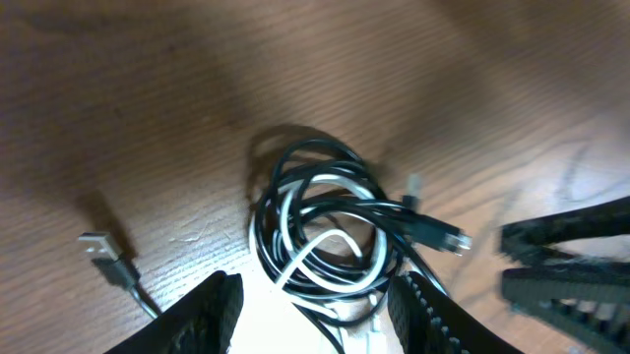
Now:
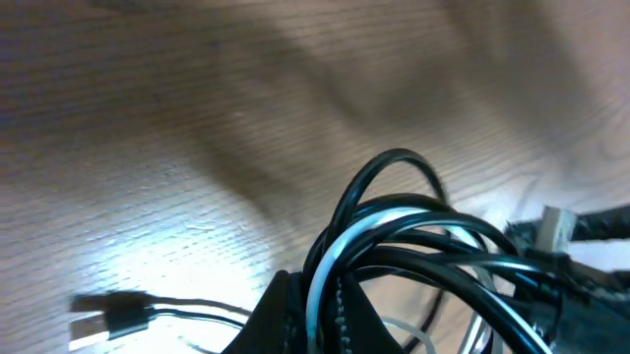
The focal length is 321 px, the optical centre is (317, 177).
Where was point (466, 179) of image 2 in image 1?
[490, 155]
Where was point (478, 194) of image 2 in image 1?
[511, 170]
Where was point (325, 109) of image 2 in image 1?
[304, 100]
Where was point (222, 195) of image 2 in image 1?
[200, 203]
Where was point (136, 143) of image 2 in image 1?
[104, 160]
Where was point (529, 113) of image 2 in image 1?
[562, 71]
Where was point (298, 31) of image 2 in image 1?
[261, 22]
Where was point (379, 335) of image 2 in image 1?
on the gripper
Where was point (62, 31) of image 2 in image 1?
[15, 61]
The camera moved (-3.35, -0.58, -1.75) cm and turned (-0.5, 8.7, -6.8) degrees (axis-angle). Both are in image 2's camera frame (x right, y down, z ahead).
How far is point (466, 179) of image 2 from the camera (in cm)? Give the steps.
Same point in image 1: (490, 155)
Lens distortion: small
Without the rotation = (490, 155) rotated by (0.5, -8.7, 6.8) degrees = (433, 170)
Parallax in x = 433 - 466 = -33 px
Pixels from centre = 433 - 317 = 116 px
Depth = (focal length · move right - pixels from centre · move ahead) / parallax = (321 · (-3.35) - 116 · (-1.75)) / (-33) = (-1075.35 - (-203)) / (-33) = -872.35 / (-33) = 26.4 cm
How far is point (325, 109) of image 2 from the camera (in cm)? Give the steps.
Same point in image 1: (304, 100)
Lens distortion: small
Without the rotation = (304, 100) rotated by (0.5, -8.7, 6.8) degrees = (264, 92)
Parallax in x = 264 - 325 = -61 px
Pixels from centre = 264 - 317 = -53 px
Depth = (focal length · move right - pixels from centre · move ahead) / parallax = (321 · (-3.35) - (-53) · (-1.75)) / (-61) = (-1075.35 - 92.75) / (-61) = -1168.1 / (-61) = 19.1 cm
